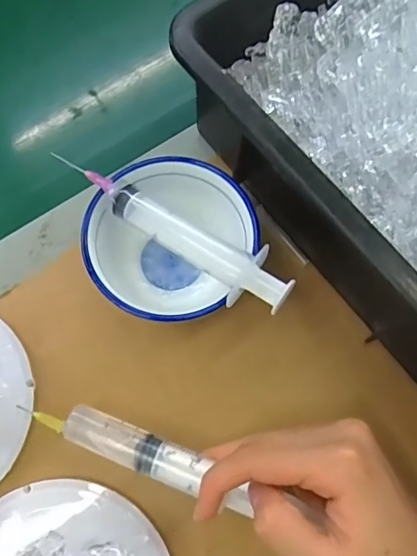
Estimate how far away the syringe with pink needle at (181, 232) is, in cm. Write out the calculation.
Edges: (50, 153), (268, 252)
Real size: about 13.2 cm
Apparent size = sqrt((268 - 50)^2 + (252 - 153)^2) = 239 px
Focal length: about 500 px
Distance = focal length * real size / apparent size = 500 * 13.2 / 239 = 27.6 cm
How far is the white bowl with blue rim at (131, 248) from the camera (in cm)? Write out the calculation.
Edges: (80, 244), (267, 244)
Real size: about 11.4 cm
Apparent size = 267 - 80 = 187 px
Distance = focal length * real size / apparent size = 500 * 11.4 / 187 = 30.5 cm
